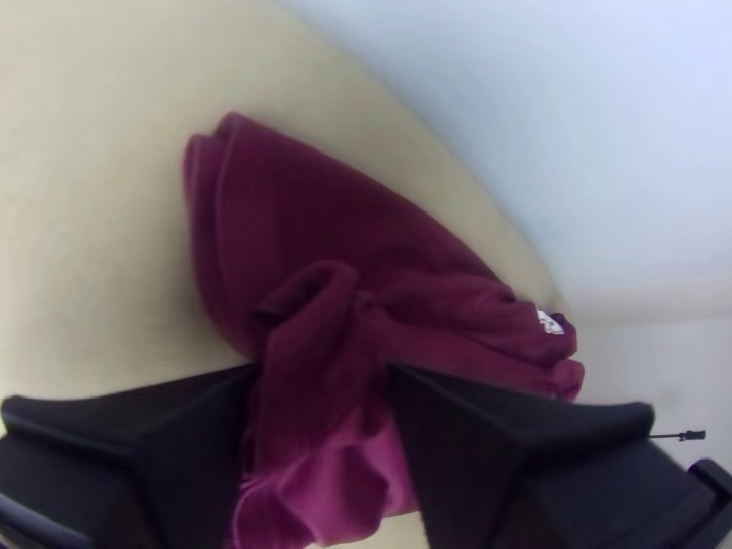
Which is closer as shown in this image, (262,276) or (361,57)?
(262,276)

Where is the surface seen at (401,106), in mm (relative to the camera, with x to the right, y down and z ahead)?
(29, -125, 240)

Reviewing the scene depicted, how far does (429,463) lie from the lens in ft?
0.258

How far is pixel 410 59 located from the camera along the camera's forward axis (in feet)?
1.046

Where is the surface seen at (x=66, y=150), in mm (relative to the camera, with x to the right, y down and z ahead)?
(-97, -42, 79)

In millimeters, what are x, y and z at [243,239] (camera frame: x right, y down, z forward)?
(-43, -13, 118)

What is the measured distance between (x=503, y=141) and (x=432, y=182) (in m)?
0.251

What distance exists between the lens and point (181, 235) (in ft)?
0.363

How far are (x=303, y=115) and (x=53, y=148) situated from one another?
119 mm

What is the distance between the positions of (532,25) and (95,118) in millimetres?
352

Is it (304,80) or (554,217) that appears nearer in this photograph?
(304,80)

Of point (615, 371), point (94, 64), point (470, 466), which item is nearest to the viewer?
point (470, 466)

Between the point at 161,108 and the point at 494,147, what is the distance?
1.451 feet

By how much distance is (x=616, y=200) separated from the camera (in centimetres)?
50.6

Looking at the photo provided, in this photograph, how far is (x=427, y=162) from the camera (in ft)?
0.842

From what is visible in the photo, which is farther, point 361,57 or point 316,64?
point 361,57

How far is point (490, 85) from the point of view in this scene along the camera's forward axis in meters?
0.337

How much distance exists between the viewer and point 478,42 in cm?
28.2

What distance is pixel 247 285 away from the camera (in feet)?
0.389

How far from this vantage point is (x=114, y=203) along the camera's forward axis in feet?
0.305

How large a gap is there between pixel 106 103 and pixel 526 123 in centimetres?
44.1

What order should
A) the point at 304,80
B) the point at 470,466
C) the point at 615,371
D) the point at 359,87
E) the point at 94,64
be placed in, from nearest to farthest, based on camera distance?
the point at 470,466, the point at 94,64, the point at 304,80, the point at 359,87, the point at 615,371

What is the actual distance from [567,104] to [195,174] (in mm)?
415
